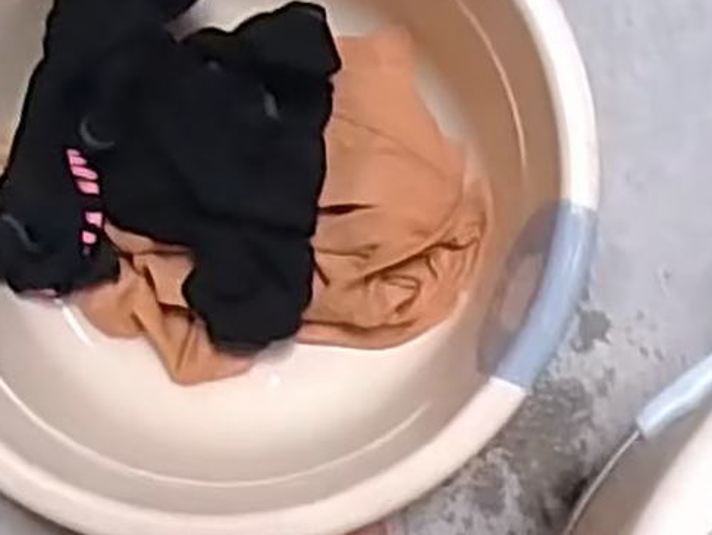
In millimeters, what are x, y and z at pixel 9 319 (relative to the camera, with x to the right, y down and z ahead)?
(-169, 26, 561)

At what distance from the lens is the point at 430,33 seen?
1.862 feet

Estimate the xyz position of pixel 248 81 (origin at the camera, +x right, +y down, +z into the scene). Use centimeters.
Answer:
(-4.8, -8.3, 52.2)

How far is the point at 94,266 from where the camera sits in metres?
0.572

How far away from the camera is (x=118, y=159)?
0.534 metres

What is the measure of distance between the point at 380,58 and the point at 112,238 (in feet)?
0.530

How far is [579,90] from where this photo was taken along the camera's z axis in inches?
19.38

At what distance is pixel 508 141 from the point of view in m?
0.548

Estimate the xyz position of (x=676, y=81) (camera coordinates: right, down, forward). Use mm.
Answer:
(169, -97, 614)

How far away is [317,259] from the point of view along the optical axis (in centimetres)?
56.6

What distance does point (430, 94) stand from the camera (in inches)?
22.97

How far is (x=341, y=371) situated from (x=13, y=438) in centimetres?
17.7

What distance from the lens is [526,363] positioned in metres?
0.478

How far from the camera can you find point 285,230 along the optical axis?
1.754 ft
